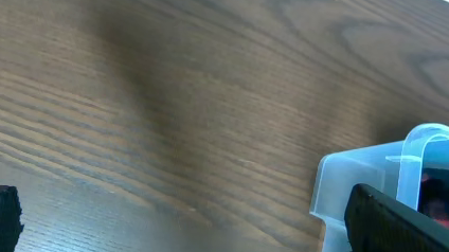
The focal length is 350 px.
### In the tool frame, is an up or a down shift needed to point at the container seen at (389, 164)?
In the gripper's own frame, pointing straight at the container seen at (389, 164) requires the gripper to move down.

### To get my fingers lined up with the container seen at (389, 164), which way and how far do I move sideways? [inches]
Laterally, the container seen at (389, 164) lies away from the gripper tips by 6.5 inches to the right.

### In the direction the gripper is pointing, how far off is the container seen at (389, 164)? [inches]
To be level with the container seen at (389, 164), the gripper must still advance 5.5 inches.

